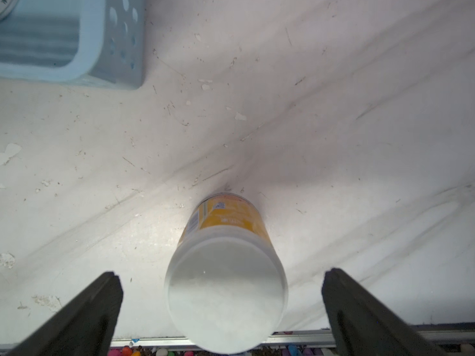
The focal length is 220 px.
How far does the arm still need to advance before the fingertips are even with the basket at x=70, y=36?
5.1 inches.

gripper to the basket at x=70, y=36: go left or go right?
Left.

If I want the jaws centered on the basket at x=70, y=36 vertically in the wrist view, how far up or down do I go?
3.6 inches up.

